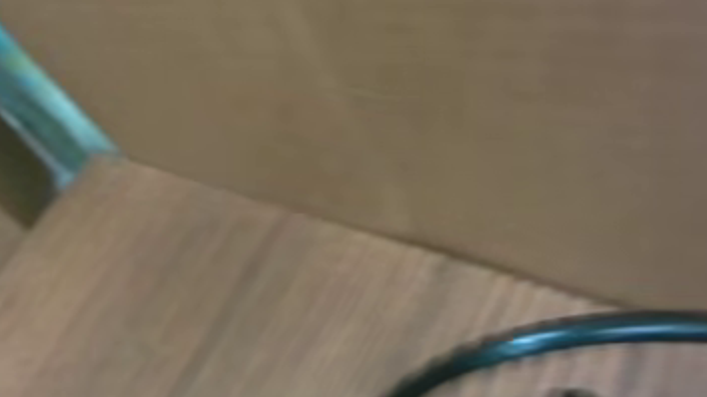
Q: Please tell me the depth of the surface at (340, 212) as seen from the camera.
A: 0.292 m
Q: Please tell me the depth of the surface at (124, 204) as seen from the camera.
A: 0.365 m
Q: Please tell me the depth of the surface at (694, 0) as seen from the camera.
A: 0.124 m
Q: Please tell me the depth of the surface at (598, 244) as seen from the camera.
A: 0.215 m
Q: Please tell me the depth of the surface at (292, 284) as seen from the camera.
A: 0.290 m
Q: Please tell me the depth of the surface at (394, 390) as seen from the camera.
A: 0.244 m
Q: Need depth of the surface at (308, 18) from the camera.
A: 0.178 m
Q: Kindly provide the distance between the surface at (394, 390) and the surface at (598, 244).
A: 0.088 m
